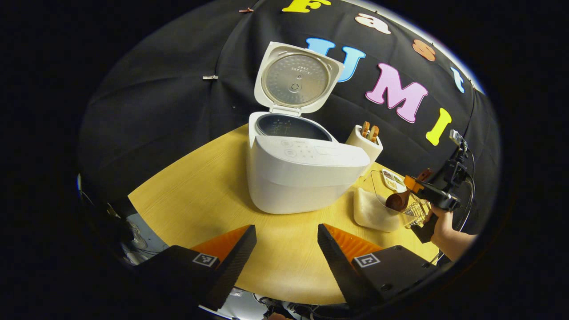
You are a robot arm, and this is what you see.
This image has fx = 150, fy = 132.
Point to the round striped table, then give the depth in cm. not in the image
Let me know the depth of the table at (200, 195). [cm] 28.3 centimeters
